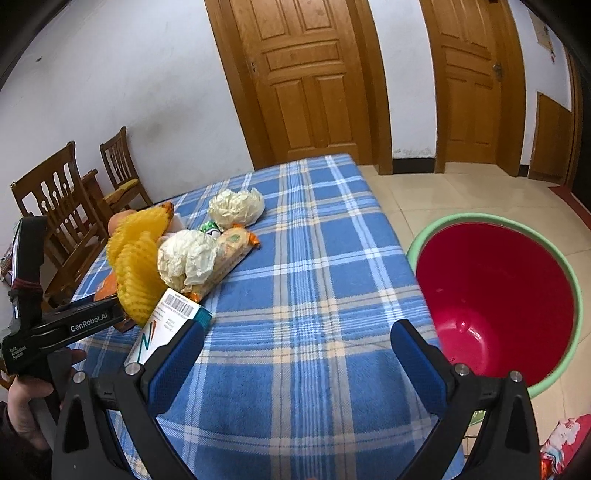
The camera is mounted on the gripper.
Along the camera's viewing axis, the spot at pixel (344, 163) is 35.8 cm out.
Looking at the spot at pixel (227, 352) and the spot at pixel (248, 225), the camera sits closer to the spot at pixel (227, 352).
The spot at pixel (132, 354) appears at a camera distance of 14.6 cm.
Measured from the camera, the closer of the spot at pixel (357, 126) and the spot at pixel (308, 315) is the spot at pixel (308, 315).
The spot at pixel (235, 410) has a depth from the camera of 12.5 cm.
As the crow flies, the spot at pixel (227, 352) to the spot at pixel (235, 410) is 4.8 cm.
